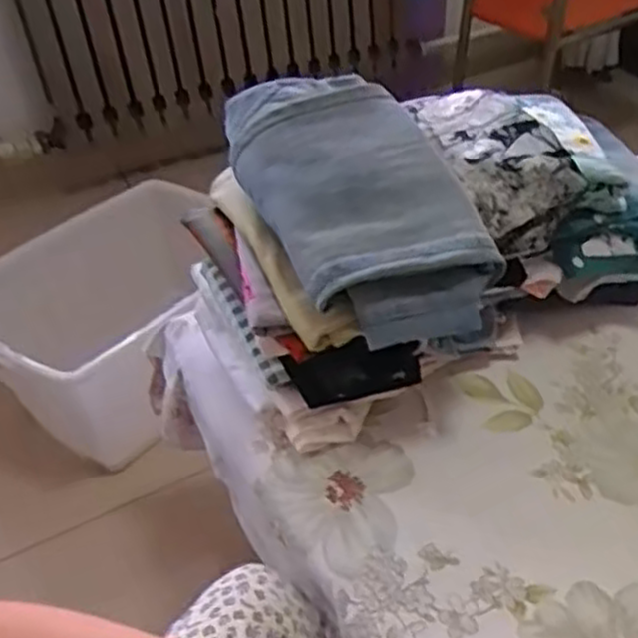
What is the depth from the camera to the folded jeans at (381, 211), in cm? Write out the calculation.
Edge pixels: (281, 79), (443, 338)
Actual size across the line of sight: about 27.9 cm
Apparent size = sqrt((443 - 281)^2 + (338 - 79)^2) = 305 px
Focal length: about 770 px
Depth = focal length * actual size / apparent size = 770 * 27.9 / 305 = 70.4 cm
